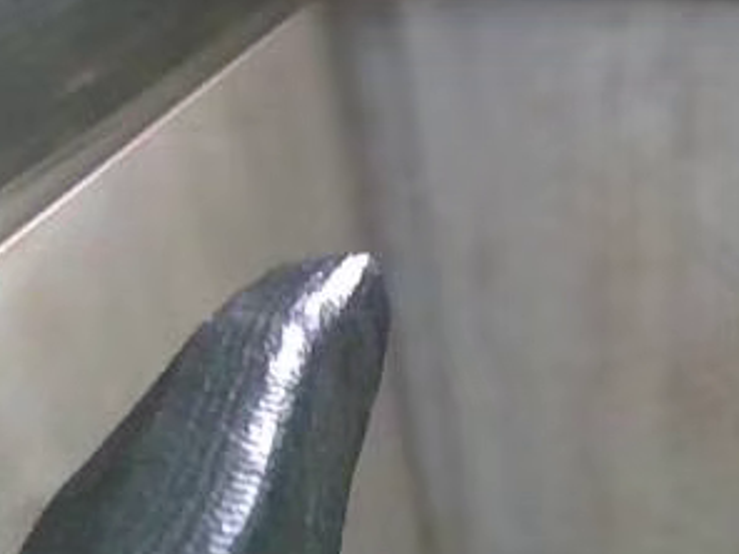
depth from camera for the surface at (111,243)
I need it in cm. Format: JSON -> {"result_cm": 43.8}
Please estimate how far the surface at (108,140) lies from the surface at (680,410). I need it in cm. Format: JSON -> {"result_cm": 42.2}
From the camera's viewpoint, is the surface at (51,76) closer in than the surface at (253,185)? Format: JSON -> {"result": true}
